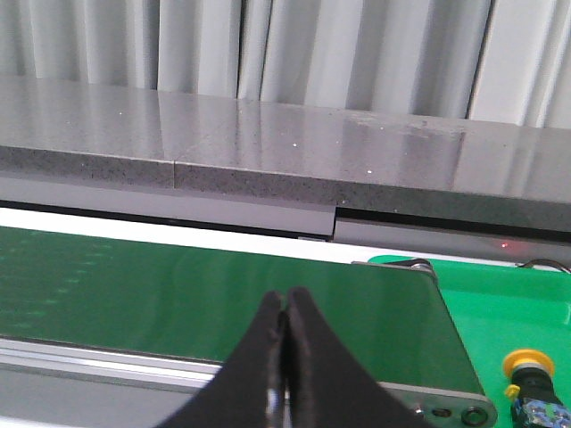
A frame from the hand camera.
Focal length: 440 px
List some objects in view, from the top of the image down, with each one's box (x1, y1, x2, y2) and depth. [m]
- green drawer: [0, 227, 482, 393]; 0.337 m
- black cable: [518, 259, 571, 274]; 0.569 m
- yellow and black object: [503, 349, 571, 428]; 0.321 m

